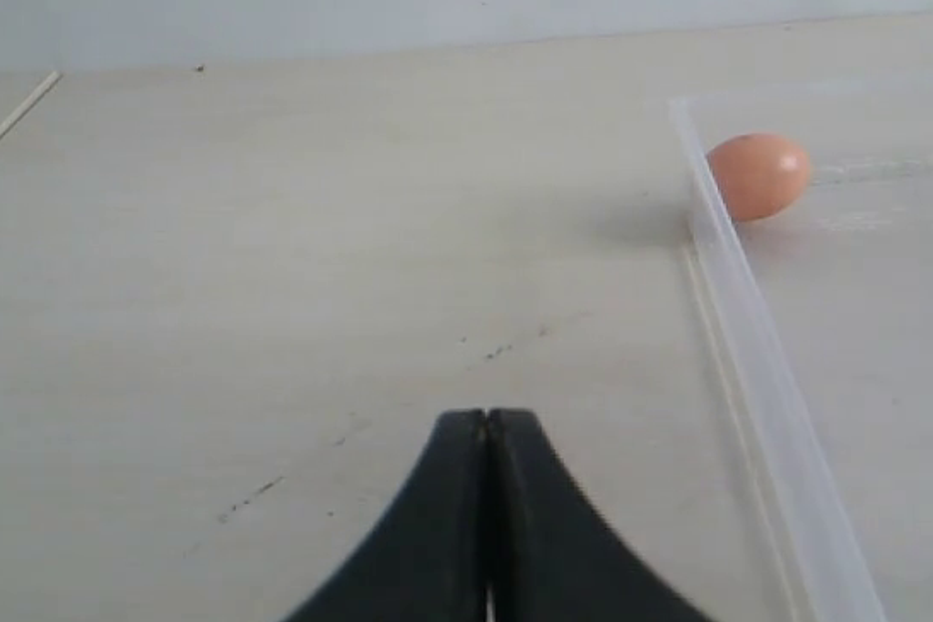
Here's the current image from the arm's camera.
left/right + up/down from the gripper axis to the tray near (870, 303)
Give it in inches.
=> 6.1 inches right and 2.6 inches down
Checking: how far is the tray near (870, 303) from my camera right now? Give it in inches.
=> 13.3 inches
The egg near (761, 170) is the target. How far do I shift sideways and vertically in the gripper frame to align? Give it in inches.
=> 4.7 inches right and 0.9 inches down
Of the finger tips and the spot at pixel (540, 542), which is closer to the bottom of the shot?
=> the spot at pixel (540, 542)
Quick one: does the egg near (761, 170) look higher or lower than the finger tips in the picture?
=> higher
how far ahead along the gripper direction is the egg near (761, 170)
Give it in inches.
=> 9.8 inches
